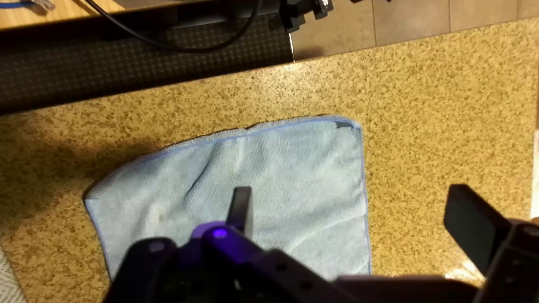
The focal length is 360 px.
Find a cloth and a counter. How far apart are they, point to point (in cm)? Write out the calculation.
Cloth: pixel (291, 174), depth ≈ 53.2 cm
Counter: pixel (448, 111), depth ≈ 58.4 cm
Gap across the image ≈ 27.5 cm
Depth gap = 58.4 - 53.2 = 5.2 cm
Straight-line distance = √(gap across the image² + depth gap²) = √(27.5² + 5.2²) = 28.0 cm
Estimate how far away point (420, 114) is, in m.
0.570
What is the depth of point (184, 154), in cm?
47.9
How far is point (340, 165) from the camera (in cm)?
55.1
